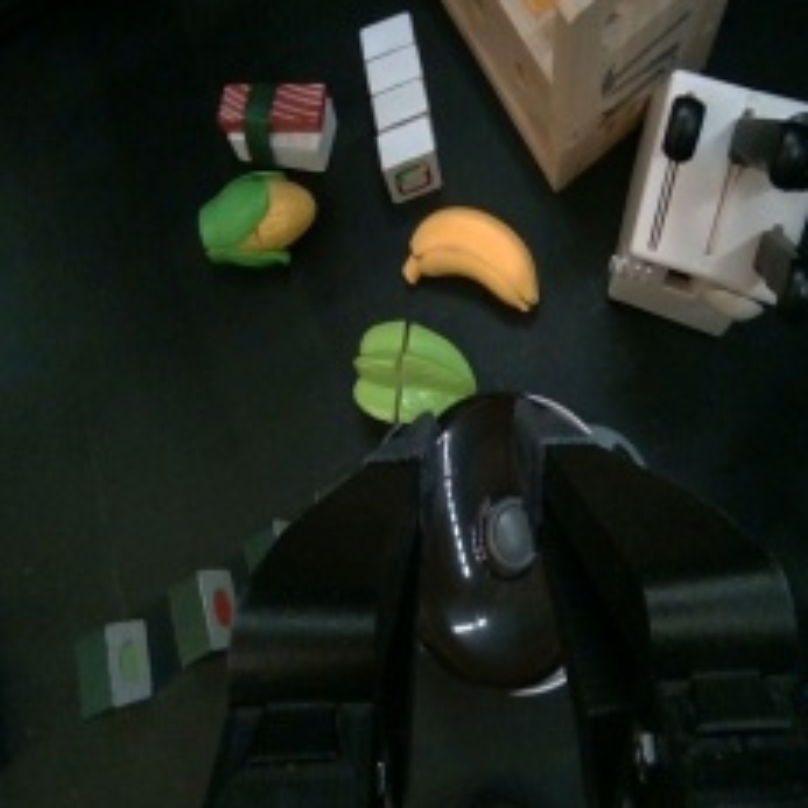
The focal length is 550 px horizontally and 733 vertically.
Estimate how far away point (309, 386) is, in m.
0.375
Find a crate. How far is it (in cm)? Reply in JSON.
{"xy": [578, 26], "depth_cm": 26.3}
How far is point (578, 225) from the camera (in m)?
0.373
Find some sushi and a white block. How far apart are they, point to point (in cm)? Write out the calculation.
Sushi: at (274, 120), depth ~ 36.9 cm
White block: at (397, 103), depth ~ 37.4 cm
Offset across the image ~ 8.3 cm
Depth offset = 37.4 - 36.9 = 0.5 cm
Distance = sqrt(offset across the image**2 + depth offset**2) = sqrt(8.3**2 + 0.5**2) = 8.3 cm
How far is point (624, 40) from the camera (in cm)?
29.8
